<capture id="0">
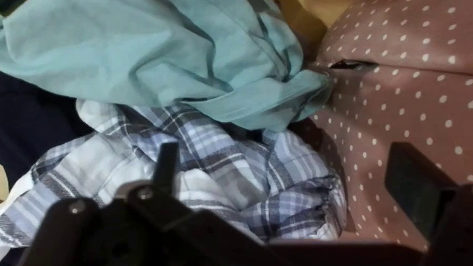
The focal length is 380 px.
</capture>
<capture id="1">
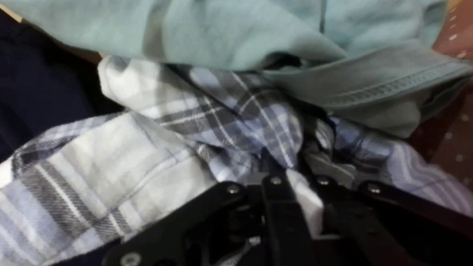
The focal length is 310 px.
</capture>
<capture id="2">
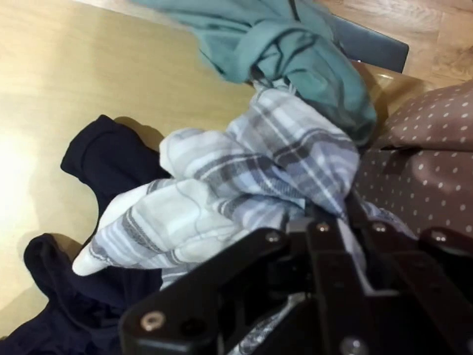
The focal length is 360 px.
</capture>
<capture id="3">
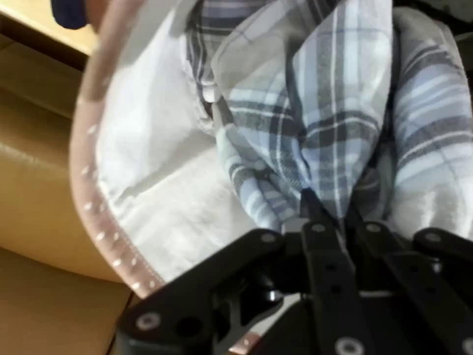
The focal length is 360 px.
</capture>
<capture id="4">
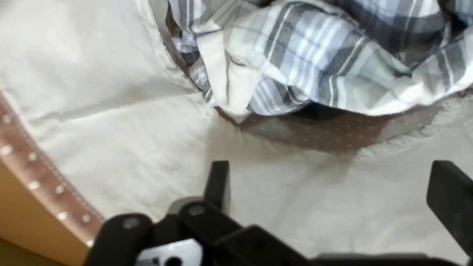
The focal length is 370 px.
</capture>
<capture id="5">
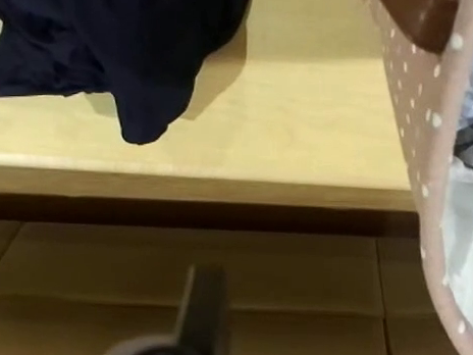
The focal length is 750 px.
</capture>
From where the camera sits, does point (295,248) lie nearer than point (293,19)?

Nope.

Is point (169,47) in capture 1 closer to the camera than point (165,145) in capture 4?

Yep.

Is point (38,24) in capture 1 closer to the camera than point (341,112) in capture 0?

Yep.

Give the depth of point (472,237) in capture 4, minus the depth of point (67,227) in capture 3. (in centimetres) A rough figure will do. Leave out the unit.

-91

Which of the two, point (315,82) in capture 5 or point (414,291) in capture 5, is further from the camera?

point (414,291) in capture 5

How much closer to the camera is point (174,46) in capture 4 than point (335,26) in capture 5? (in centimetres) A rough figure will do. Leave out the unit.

33

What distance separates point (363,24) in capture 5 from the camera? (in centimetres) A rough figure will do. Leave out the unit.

71

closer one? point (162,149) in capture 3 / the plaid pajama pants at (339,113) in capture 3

plaid pajama pants at (339,113) in capture 3

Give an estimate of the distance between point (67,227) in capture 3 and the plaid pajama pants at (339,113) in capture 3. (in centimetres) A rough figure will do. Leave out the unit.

103

